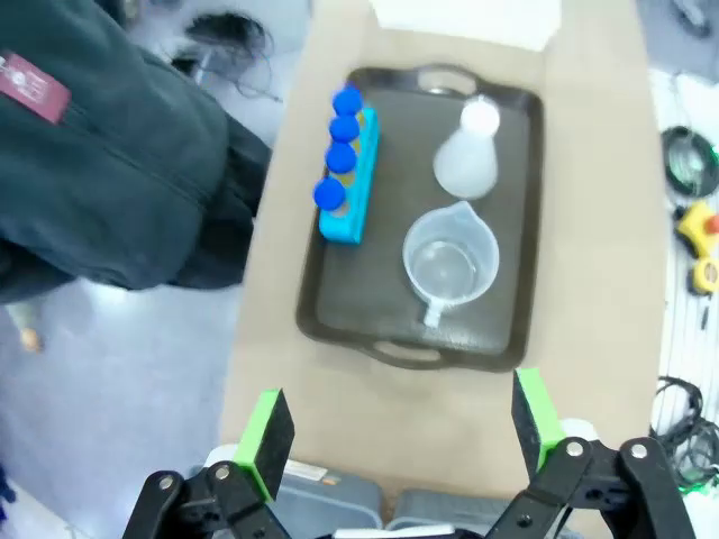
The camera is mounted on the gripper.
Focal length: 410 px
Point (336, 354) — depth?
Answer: about 51.7 centimeters
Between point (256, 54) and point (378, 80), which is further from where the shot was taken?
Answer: point (256, 54)
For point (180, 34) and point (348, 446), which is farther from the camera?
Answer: point (180, 34)
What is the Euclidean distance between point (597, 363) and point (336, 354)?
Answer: about 34.8 centimeters
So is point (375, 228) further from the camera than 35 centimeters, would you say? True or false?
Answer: true
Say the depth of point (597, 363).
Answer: about 47.4 centimeters
